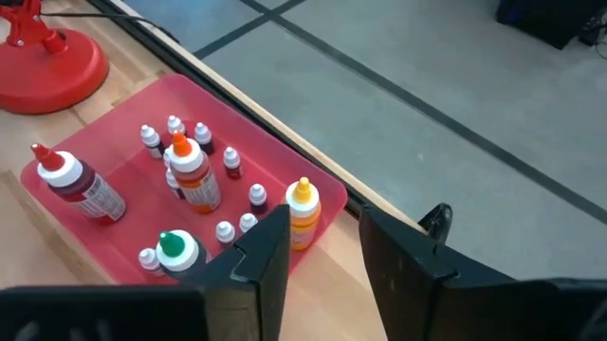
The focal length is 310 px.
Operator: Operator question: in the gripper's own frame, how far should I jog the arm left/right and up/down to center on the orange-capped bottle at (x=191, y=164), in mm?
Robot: The sideways and vertical offset from the gripper's axis to the orange-capped bottle at (x=191, y=164) is 106 mm to the left and 34 mm down.
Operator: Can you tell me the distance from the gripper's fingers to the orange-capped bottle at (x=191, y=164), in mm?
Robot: The fingertips are 190 mm from the orange-capped bottle at (x=191, y=164).
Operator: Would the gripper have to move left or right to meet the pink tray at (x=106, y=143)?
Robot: Pretty sure it's left.
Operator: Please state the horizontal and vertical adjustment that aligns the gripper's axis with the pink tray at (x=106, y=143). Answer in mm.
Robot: The sideways and vertical offset from the gripper's axis to the pink tray at (x=106, y=143) is 225 mm to the left and 36 mm down.
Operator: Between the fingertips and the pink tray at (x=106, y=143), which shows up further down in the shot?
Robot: In the shot, the fingertips appear further down.
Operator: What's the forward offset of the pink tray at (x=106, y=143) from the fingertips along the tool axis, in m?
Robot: I'd say 0.228 m.
